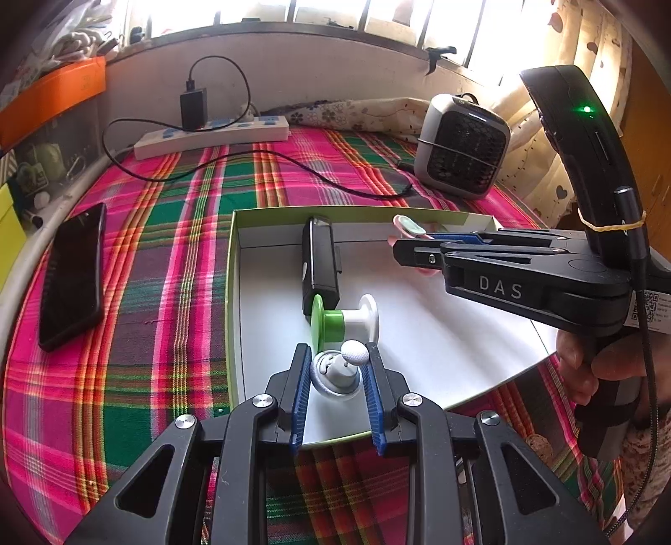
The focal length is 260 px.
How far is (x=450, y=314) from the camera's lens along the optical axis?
6.94 inches

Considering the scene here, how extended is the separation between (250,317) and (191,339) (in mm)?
40

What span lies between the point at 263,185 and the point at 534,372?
30.6 cm

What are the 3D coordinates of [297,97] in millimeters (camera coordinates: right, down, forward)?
(-73, -364, 400)

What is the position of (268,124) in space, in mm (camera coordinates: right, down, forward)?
(-102, -244, 330)

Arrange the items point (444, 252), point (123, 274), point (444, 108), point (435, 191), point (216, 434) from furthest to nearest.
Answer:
point (435, 191)
point (444, 108)
point (123, 274)
point (444, 252)
point (216, 434)

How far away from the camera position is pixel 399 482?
0.333ft

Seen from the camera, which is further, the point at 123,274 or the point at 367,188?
the point at 367,188

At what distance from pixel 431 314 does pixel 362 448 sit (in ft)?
0.336

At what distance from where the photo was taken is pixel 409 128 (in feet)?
1.396

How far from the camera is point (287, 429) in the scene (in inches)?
2.68

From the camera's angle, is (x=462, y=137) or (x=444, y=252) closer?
(x=444, y=252)

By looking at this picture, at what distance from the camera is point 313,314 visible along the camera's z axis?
132 millimetres

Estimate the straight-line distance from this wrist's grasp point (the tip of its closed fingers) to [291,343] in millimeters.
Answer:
28

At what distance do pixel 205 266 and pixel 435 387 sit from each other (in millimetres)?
175

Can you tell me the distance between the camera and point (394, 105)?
0.384 m

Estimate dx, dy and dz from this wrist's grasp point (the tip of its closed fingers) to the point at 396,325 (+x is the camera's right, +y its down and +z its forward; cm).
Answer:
(4.0, -0.9, 3.3)

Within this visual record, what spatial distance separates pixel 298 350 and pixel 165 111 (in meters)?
0.520

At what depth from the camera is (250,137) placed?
1.082 feet

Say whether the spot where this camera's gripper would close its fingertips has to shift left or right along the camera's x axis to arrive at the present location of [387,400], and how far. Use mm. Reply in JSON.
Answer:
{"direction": "right", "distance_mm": 17}

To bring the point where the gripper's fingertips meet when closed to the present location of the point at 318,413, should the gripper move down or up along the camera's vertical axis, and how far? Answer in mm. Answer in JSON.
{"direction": "down", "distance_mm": 31}

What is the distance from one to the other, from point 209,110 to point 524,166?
828 mm

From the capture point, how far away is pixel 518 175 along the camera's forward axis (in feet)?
1.910

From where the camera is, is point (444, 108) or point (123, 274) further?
point (444, 108)

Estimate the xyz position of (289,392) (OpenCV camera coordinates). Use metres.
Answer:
(-0.016, 0.036, 0.082)

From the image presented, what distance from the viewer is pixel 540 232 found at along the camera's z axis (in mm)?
124

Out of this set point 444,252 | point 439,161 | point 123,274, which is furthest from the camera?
point 439,161
